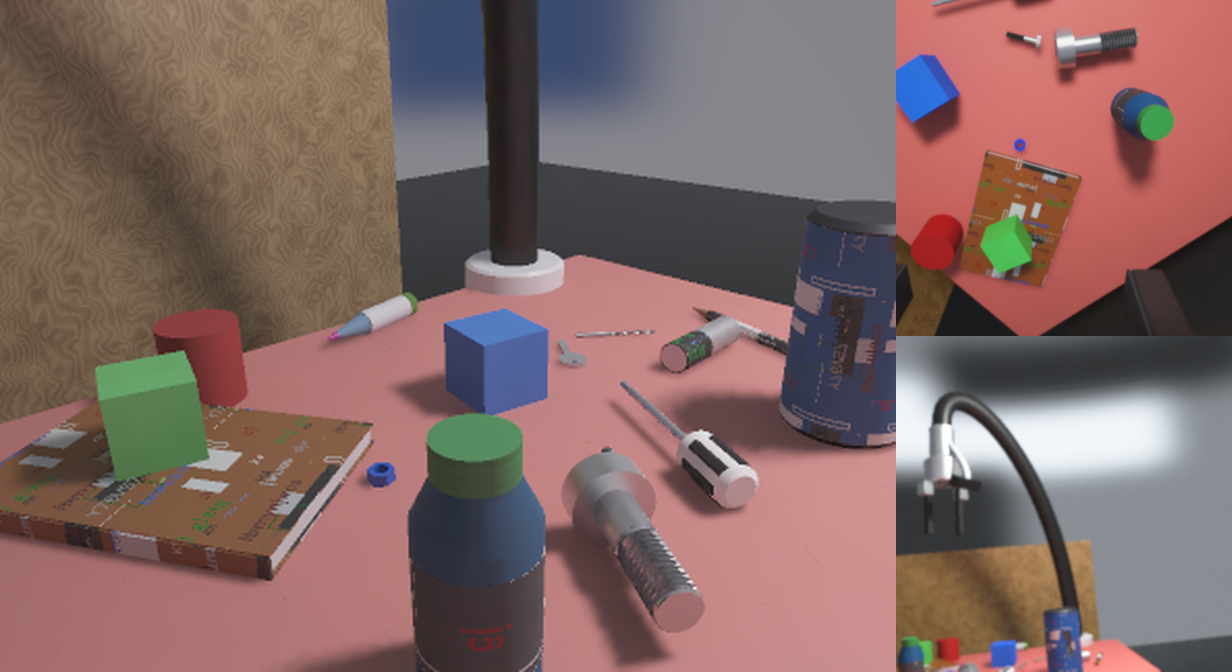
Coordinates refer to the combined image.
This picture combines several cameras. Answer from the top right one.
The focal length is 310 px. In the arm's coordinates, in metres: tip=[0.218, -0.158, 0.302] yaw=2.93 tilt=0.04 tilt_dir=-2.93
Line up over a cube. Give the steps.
Cube: at (920, 86)
Where the gripper would land: (1035, 120)
Offset right in the picture ~ -0.110 m
Offset up in the picture ~ 0.038 m
Picture right, in the arm's axes = (cos(yaw), sin(yaw)) = (cos(2.93), sin(2.93)) = (-0.978, 0.210)
Picture up, in the arm's axes = (-sin(yaw), cos(yaw)) = (-0.210, -0.978)
Move = offset right * picture right + offset up * picture up = -0.110 * (-0.978, 0.210) + 0.038 * (-0.210, -0.978) = (0.100, -0.060) m
Goal = tip + move = (0.218, -0.158) + (0.100, -0.060) = (0.318, -0.218) m
Length of the move = sqrt(0.100**2 + (-0.060)**2) = 0.117 m
Lined up before moving (within 0.02 m)? 0.117 >= 0.02, so no
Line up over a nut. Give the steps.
Nut: at (1018, 148)
Where the gripper would land: (1035, 120)
Offset right in the picture ~ -0.020 m
Offset up in the picture ~ -0.033 m
Picture right, in the arm's axes = (cos(yaw), sin(yaw)) = (cos(2.93), sin(2.93)) = (-0.978, 0.210)
Picture up, in the arm's axes = (-sin(yaw), cos(yaw)) = (-0.210, -0.978)
Move = offset right * picture right + offset up * picture up = -0.020 * (-0.978, 0.210) + (-0.033) * (-0.210, -0.978) = (0.026, 0.028) m
Goal = tip + move = (0.218, -0.158) + (0.026, 0.028) = (0.244, -0.130) m
Length of the move = sqrt(0.026**2 + 0.028**2) = 0.038 m
Lined up before moving (within 0.02 m)? 0.038 >= 0.02, so no
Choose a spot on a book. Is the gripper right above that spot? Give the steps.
Book: at (1033, 205)
Where the gripper would land: (1035, 120)
Offset right in the picture ~ -0.003 m
Offset up in the picture ~ -0.107 m
Picture right, in the arm's axes = (cos(yaw), sin(yaw)) = (cos(2.93), sin(2.93)) = (-0.978, 0.210)
Picture up, in the arm's axes = (-sin(yaw), cos(yaw)) = (-0.210, -0.978)
Move = offset right * picture right + offset up * picture up = -0.003 * (-0.978, 0.210) + (-0.107) * (-0.210, -0.978) = (0.025, 0.104) m
Goal = tip + move = (0.218, -0.158) + (0.025, 0.104) = (0.243, -0.054) m
Length of the move = sqrt(0.025**2 + 0.104**2) = 0.107 m
Lined up (within 0.02 m)? 0.107 >= 0.02, so no
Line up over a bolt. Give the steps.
Bolt: at (1026, 39)
Where the gripper would land: (1035, 120)
Offset right in the picture ~ -0.010 m
Offset up in the picture ~ 0.085 m
Picture right, in the arm's axes = (cos(yaw), sin(yaw)) = (cos(2.93), sin(2.93)) = (-0.978, 0.210)
Picture up, in the arm's axes = (-sin(yaw), cos(yaw)) = (-0.210, -0.978)
Move = offset right * picture right + offset up * picture up = -0.010 * (-0.978, 0.210) + 0.085 * (-0.210, -0.978) = (-0.008, -0.085) m
Goal = tip + move = (0.218, -0.158) + (-0.008, -0.085) = (0.210, -0.243) m
Length of the move = sqrt((-0.008)**2 + (-0.085)**2) = 0.085 m
Lined up before moving (within 0.02 m)? 0.085 >= 0.02, so no
